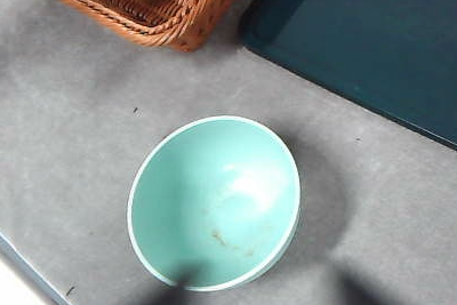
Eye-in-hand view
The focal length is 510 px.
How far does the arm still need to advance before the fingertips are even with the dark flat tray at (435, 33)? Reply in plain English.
11.7 in from the fingertips.
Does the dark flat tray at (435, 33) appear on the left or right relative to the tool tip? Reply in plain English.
Pretty sure it's right.
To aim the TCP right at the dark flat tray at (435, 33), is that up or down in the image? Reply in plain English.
It's up.
